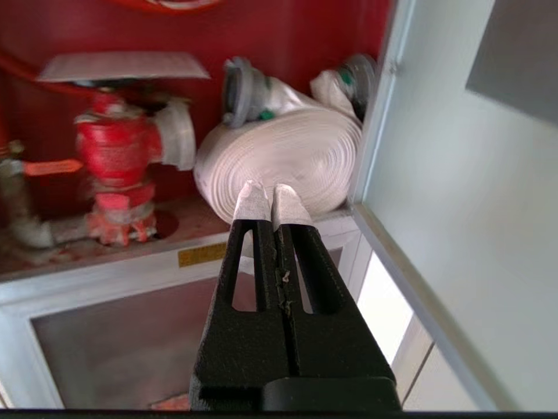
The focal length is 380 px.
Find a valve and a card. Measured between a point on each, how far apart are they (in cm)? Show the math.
Valve: pixel (118, 151), depth ≈ 52.9 cm
Card: pixel (122, 66), depth ≈ 49.0 cm
Gap across the image ≈ 10.6 cm
Depth gap = 52.9 − 49.0 = 3.9 cm
Distance = √(gap across the image² + depth gap²) = √(10.6² + 3.9²) = 11.3 cm
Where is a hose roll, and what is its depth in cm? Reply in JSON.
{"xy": [282, 157], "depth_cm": 63.7}
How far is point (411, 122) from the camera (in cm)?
53.6
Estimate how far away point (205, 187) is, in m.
0.634
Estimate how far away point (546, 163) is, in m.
0.357
